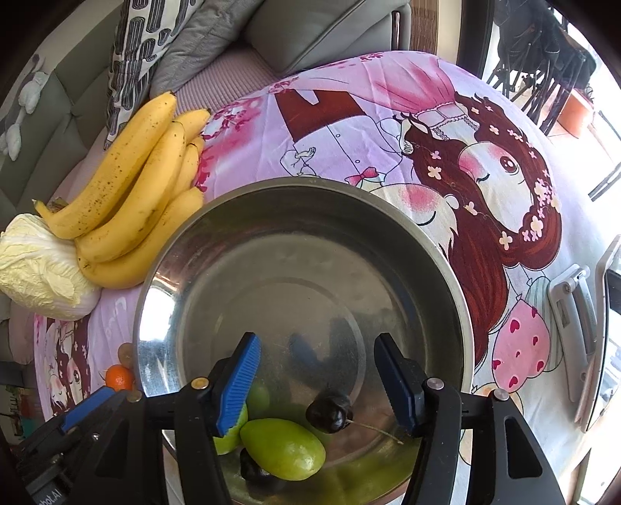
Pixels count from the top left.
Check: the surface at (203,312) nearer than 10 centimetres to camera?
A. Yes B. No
B

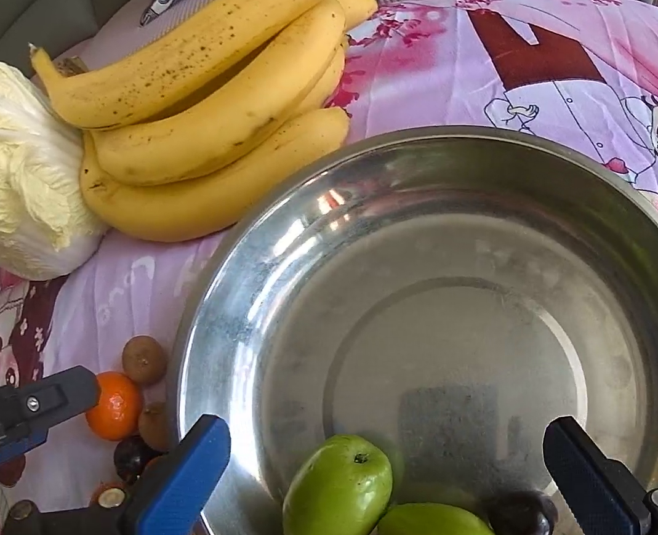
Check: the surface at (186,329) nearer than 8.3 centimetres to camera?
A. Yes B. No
B

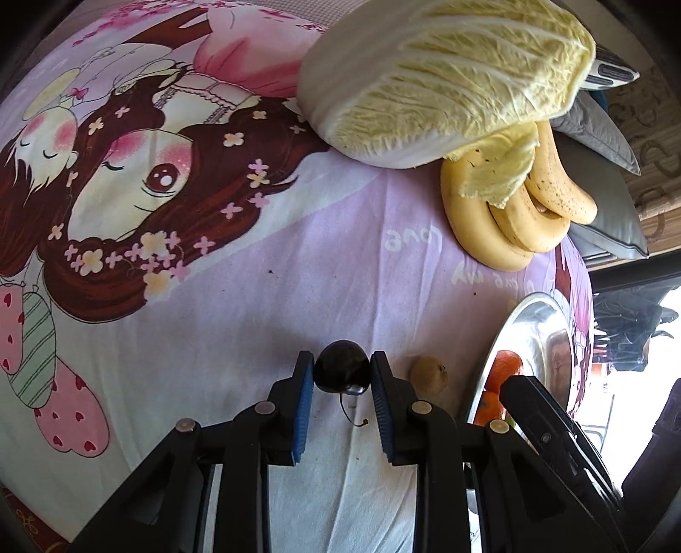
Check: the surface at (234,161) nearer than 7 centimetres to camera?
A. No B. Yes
A

